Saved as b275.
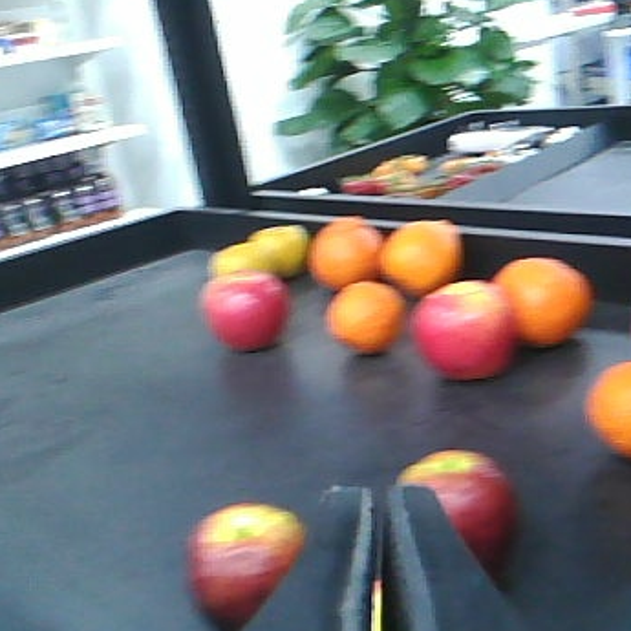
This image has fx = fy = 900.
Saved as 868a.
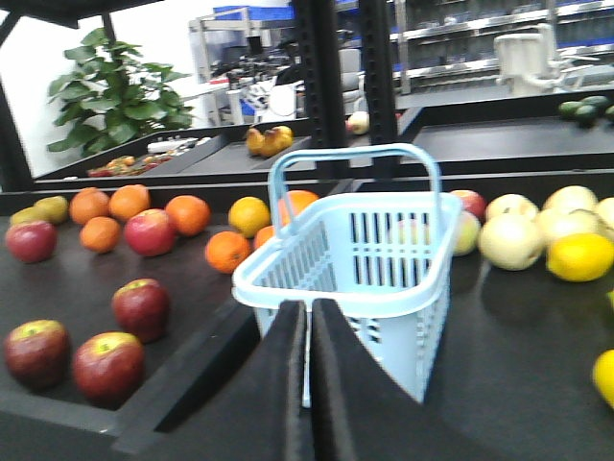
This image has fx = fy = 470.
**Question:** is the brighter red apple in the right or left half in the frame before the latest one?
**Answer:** Right

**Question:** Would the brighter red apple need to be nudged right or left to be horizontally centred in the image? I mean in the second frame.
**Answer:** Right

